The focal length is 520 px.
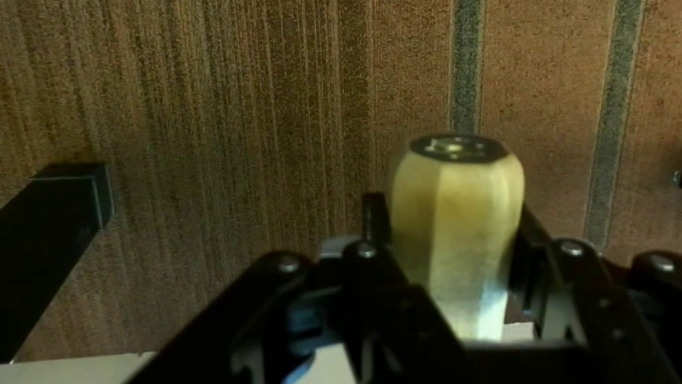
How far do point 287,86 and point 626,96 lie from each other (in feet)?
2.228

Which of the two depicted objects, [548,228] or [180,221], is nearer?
[180,221]

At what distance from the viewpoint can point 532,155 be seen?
3.519ft

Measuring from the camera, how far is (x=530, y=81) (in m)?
1.005

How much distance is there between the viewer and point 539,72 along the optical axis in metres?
0.999

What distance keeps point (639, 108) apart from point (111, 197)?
1.067m

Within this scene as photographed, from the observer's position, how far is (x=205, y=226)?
105.2cm

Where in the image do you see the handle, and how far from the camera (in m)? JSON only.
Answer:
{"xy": [461, 216], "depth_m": 0.129}

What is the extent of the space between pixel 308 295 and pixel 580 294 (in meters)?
0.056

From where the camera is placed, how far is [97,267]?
106.0 cm

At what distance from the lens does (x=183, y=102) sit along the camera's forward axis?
946mm

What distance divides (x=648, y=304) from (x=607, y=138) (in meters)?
1.084

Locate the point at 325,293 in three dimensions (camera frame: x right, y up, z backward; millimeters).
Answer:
(-3, -23, -119)

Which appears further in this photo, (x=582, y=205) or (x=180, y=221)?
(x=582, y=205)

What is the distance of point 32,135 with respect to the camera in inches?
36.90

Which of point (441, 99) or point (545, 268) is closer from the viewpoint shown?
point (545, 268)

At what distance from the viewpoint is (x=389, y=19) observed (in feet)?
3.045

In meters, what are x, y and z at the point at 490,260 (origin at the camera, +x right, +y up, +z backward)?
(0.039, -0.018, -0.136)
